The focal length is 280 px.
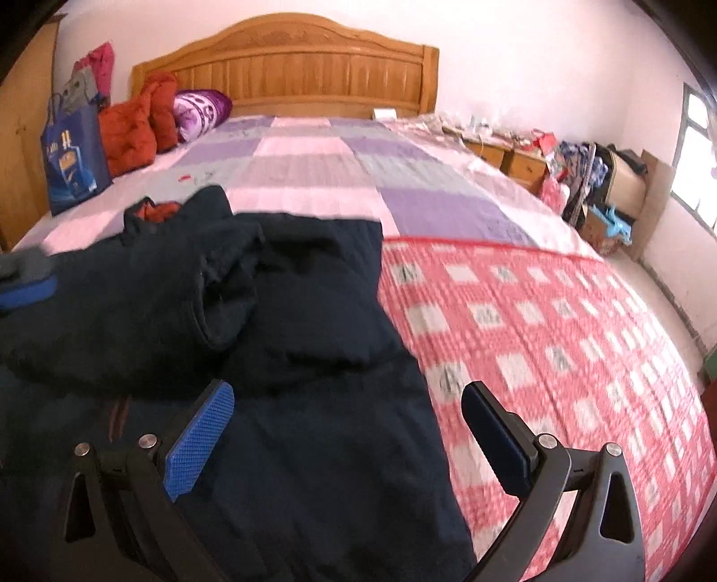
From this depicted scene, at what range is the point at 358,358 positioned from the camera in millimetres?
195

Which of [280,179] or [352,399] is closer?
[352,399]

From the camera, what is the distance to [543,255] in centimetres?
42.6

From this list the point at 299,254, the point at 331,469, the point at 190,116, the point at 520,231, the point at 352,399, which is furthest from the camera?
the point at 190,116

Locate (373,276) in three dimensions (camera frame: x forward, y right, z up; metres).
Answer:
(0.271, 0.024, 0.026)

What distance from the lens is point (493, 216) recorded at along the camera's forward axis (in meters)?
0.529

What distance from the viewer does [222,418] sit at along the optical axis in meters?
0.095

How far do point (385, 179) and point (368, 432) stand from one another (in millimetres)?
598

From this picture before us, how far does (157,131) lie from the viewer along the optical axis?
2.616 feet

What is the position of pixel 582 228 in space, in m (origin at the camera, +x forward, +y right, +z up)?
(1.699, 2.013, 0.649)

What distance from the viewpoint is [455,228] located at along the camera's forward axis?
45.4 centimetres

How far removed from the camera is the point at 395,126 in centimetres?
133.4

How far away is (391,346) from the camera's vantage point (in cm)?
21.1

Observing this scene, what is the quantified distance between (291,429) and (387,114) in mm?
1831

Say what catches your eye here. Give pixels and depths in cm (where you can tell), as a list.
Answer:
- sleeve (223, 286)
- purple pillow (201, 107): 96.0 cm
- blue bag (74, 156)
- wooden headboard (291, 62)
- red checked cover (559, 340): 26.7 cm

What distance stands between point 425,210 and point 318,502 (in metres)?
0.503

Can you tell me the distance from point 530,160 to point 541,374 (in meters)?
2.051

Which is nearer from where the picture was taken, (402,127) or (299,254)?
(299,254)
